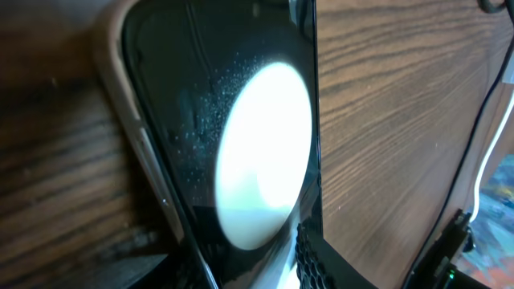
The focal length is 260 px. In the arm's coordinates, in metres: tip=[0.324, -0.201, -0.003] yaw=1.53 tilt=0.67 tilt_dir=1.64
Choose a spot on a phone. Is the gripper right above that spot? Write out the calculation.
Phone: at (207, 63)
Where the gripper would land: (255, 237)
Error right in the image ~ -0.014 m
Error up in the image ~ 0.061 m
Image right, in the arm's axes = (cos(yaw), sin(yaw)) = (cos(1.53), sin(1.53)) = (0.041, 0.999)
Image up, in the arm's axes = (-sin(yaw), cos(yaw)) = (-0.999, 0.041)
Move = error right * image right + error up * image up = -0.014 * (0.041, 0.999) + 0.061 * (-0.999, 0.041) = (-0.062, -0.011) m
New position = tip + move = (0.324, -0.201) + (-0.062, -0.011) = (0.262, -0.212) m
Distance to move = sqrt((-0.062)**2 + (-0.011)**2) = 0.063 m
Lined up (within 0.02 m)? 0.063 >= 0.02, so no
